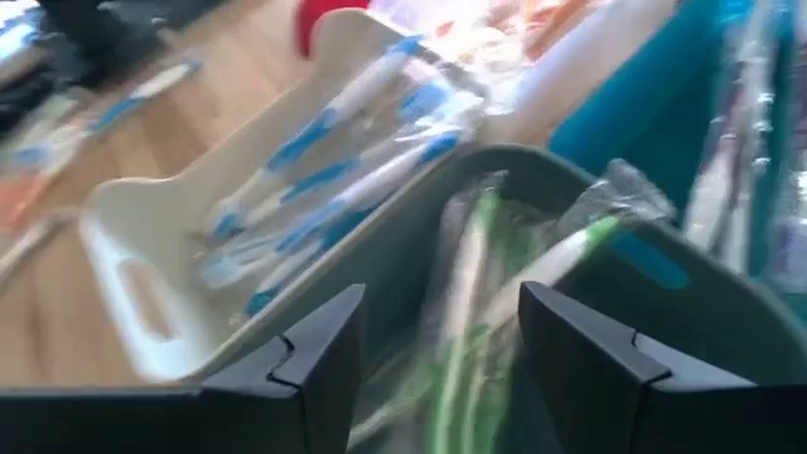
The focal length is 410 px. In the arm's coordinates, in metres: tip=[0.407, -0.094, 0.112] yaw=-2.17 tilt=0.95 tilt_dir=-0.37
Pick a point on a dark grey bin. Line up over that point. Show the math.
Dark grey bin: at (706, 329)
Going straight down, the gripper lands at: (490, 361)
Error right in the image: about 0.077 m
Error up in the image: about 0.002 m
Image right, in the arm's axes = (cos(yaw), sin(yaw)) = (cos(-2.17), sin(-2.17)) = (-0.564, -0.826)
Image up, in the arm's axes = (-sin(yaw), cos(yaw)) = (0.826, -0.564)
Move = error right * image right + error up * image up = 0.077 * (-0.564, -0.826) + 0.002 * (0.826, -0.564) = (-0.042, -0.065) m
New position = tip + move = (0.407, -0.094) + (-0.042, -0.065) = (0.365, -0.159) m
Distance to move = sqrt((-0.042)^2 + (-0.065)^2) = 0.077 m
Lined up to begin with (within 0.02 m)? 0.077 >= 0.02, so no
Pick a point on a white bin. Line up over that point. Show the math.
White bin: at (139, 273)
Going straight down, the gripper lands at: (490, 361)
Error right in the image: about -0.180 m
Error up in the image: about 0.051 m
Image right, in the arm's axes = (cos(yaw), sin(yaw)) = (cos(-2.17), sin(-2.17)) = (-0.564, -0.826)
Image up, in the arm's axes = (-sin(yaw), cos(yaw)) = (0.826, -0.564)
Move = error right * image right + error up * image up = -0.180 * (-0.564, -0.826) + 0.051 * (0.826, -0.564) = (0.144, 0.120) m
New position = tip + move = (0.407, -0.094) + (0.144, 0.120) = (0.551, 0.026) m
Distance to move = sqrt(0.144^2 + 0.120^2) = 0.187 m
Lined up to begin with (within 0.02 m)? 0.187 >= 0.02, so no
